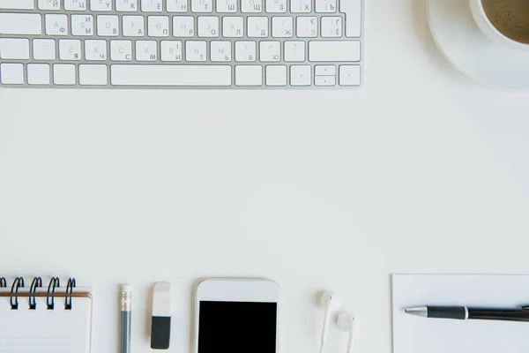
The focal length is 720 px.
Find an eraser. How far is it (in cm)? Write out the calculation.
Location: (161, 316)
Edge pixels: (160, 349), (162, 281)
Span in the image = √((162 - 160)² + (349 - 281)²) = 68 px
True span ≈ 5.2 cm
Distance from the camera = focal length × true span / span in the image = 720 × 5.2 / 68 = 55.1 cm
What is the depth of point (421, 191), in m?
0.566
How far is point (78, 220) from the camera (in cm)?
56.4
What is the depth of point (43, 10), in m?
0.549
